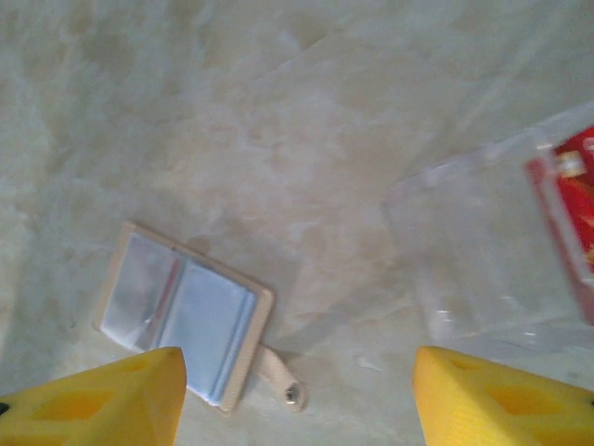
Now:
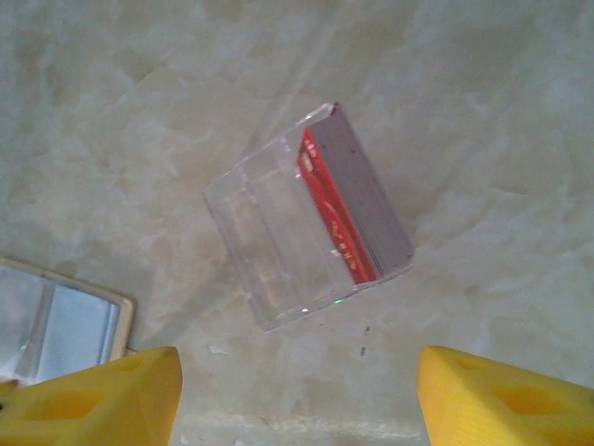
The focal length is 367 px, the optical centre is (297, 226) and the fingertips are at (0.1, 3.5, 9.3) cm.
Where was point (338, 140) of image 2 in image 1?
out of view
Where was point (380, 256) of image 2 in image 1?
out of view
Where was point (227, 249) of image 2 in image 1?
[398, 252]
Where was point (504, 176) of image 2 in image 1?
out of view
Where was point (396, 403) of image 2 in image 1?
out of view
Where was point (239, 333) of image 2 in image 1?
[398, 349]
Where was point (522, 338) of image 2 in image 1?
out of view
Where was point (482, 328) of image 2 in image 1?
out of view
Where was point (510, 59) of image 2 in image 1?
out of view
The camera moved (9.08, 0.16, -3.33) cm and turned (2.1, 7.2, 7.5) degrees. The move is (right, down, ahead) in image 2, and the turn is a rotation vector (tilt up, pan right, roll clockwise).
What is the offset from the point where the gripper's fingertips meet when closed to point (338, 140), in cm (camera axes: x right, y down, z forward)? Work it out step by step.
Same point in image 1: out of view, so can't triangulate
Depth ≈ 18.5 cm
Right of the camera = (x - centre x) * depth / focal length = (338 - 297) * 18.5 / 367 = 2.1 cm
Down from the camera = (y - centre y) * depth / focal length = (140 - 226) * 18.5 / 367 = -4.3 cm
From the fingertips = (right, down, depth) - fingertips = (2.1, -4.3, 18.5) - (0.1, 3.5, 9.3) = (2.0, -7.8, 9.2) cm
Between the fingers? no
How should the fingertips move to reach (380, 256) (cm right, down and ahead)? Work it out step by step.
Same point in image 1: out of view, so can't triangulate
Depth ≈ 17.5 cm
Right of the camera = (x - centre x) * depth / focal length = (380 - 297) * 17.5 / 367 = 4.0 cm
Down from the camera = (y - centre y) * depth / focal length = (256 - 226) * 17.5 / 367 = 1.4 cm
From the fingertips = (right, down, depth) - fingertips = (4.0, 1.4, 17.5) - (0.1, 3.5, 9.3) = (3.9, -2.1, 8.2) cm
Between the fingers? no
